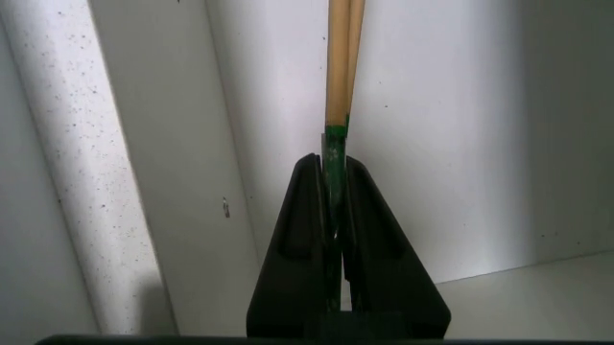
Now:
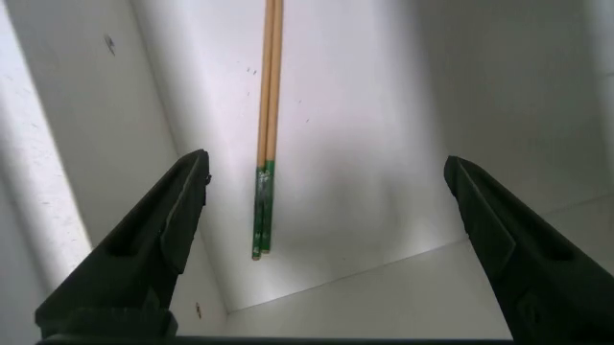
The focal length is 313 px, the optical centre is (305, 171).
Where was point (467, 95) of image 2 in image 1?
[576, 96]
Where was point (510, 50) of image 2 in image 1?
out of view
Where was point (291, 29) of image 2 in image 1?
out of view
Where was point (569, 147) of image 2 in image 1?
out of view
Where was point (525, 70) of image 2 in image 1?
out of view
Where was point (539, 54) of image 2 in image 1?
out of view
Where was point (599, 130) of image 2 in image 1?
out of view
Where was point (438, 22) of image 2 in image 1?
out of view
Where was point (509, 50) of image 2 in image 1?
out of view
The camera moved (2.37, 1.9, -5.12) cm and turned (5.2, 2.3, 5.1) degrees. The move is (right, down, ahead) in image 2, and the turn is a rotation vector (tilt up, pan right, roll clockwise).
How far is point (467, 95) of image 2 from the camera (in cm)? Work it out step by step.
Same point in image 1: (576, 96)
Lens distortion: small
With the camera's turn undone = (576, 96) rotated by (-5.2, -2.3, -5.1) degrees = (544, 105)
Parallax in x = 544 − 467 = 77 px
Pixels from centre = 544 − 305 = 239 px
Depth = (focal length × move right − pixels from centre × move ahead) ÷ parallax = (313 × 2.37 − 239 × (-5.12)) ÷ 77 = (741.81 − (-1223.68)) ÷ 77 = 1965.49 ÷ 77 = 25.5 cm
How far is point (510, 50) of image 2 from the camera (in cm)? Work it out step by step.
Same point in image 1: out of view, so can't triangulate
Depth by eye ≈ 25.2 cm
